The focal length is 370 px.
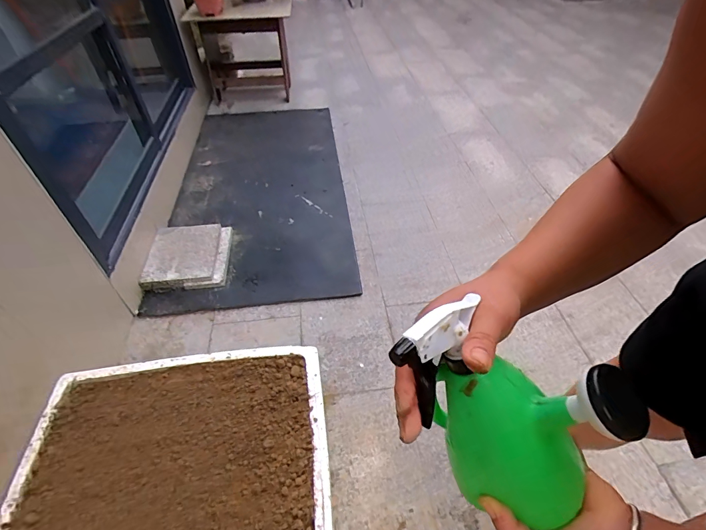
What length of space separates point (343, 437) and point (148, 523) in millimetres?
490

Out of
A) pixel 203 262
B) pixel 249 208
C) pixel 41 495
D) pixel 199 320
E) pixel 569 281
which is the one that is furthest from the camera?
pixel 249 208

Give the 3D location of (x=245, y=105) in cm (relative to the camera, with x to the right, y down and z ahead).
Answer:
(-76.9, -113.8, 265.8)

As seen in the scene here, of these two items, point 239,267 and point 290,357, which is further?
point 239,267

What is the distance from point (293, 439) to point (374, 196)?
1.319 metres

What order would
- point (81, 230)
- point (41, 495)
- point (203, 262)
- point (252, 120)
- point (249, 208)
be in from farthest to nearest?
point (252, 120) → point (249, 208) → point (203, 262) → point (81, 230) → point (41, 495)

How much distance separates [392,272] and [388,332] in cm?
28.2

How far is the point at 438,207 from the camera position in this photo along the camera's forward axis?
5.834 feet

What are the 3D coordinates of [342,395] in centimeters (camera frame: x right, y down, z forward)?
(-3.2, 38.8, 110.6)

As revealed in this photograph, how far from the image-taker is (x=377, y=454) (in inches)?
38.99

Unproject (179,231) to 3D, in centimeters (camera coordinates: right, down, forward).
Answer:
(-71.7, -13.9, 153.8)

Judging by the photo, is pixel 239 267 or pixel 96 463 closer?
pixel 96 463

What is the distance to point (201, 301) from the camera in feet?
4.463

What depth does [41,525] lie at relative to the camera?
0.668 metres

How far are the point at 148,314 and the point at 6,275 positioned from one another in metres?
0.397

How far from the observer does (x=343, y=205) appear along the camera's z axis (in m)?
1.810

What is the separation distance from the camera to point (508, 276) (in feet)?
1.055

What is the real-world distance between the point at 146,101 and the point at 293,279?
1816 mm

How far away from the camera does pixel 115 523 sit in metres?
0.664

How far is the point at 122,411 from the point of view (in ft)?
2.663

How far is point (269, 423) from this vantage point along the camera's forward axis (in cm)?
78.2

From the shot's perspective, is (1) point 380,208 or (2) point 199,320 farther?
(1) point 380,208

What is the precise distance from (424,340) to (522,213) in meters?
1.674
